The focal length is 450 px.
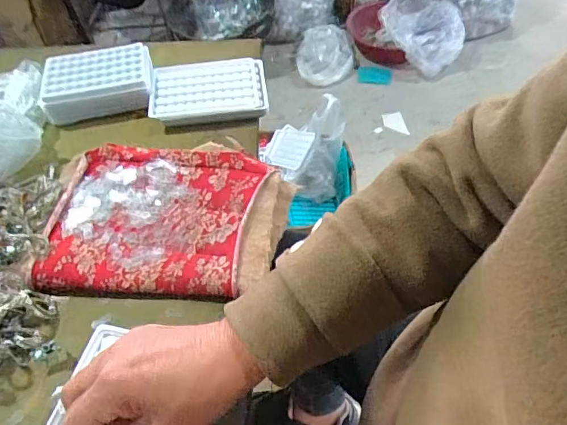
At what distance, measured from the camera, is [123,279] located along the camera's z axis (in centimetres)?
38.8

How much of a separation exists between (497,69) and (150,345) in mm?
1749

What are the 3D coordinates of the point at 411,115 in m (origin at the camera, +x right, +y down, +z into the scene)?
(0.452, -0.345, 1.580)

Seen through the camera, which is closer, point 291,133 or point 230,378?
point 230,378

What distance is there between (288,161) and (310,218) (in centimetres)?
13.7

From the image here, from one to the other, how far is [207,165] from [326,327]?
24.2 cm

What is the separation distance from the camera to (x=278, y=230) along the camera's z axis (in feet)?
1.420

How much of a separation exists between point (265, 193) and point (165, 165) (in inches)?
4.40

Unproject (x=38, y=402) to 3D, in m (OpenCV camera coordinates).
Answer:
(-0.186, 0.144, 0.339)

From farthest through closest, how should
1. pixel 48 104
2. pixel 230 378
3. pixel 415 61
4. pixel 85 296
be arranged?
1. pixel 415 61
2. pixel 48 104
3. pixel 85 296
4. pixel 230 378

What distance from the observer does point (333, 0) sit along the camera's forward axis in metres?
1.761

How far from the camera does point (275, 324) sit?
0.910 ft

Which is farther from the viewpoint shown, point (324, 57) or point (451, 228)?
point (324, 57)

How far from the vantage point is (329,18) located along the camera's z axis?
5.892 feet

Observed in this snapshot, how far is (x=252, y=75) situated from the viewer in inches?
21.65

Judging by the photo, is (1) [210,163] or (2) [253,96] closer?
(1) [210,163]

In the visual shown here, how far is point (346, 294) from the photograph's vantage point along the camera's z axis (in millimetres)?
280

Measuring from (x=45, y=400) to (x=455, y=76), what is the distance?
5.695 ft

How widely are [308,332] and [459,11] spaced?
1677 millimetres

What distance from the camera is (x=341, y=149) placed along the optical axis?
1033mm

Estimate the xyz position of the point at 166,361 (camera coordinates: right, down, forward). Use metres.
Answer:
(-0.071, 0.091, 0.272)

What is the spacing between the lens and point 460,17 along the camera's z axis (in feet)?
5.265

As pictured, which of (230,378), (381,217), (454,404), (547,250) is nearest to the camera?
(547,250)
